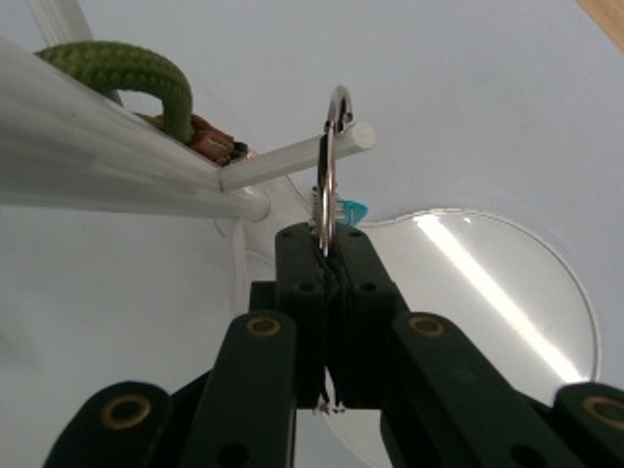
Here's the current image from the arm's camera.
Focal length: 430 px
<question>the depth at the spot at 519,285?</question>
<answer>26.0 cm.</answer>
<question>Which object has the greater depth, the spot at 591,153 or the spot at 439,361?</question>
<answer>The spot at 591,153.</answer>
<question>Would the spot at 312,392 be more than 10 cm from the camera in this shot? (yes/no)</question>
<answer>No.</answer>
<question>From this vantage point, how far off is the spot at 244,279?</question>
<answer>17.4 cm.</answer>
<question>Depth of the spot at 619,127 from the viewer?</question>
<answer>26.1 cm.</answer>
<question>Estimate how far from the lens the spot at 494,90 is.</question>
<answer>26.2 cm.</answer>
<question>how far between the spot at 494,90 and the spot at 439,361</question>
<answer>24.2 cm.</answer>
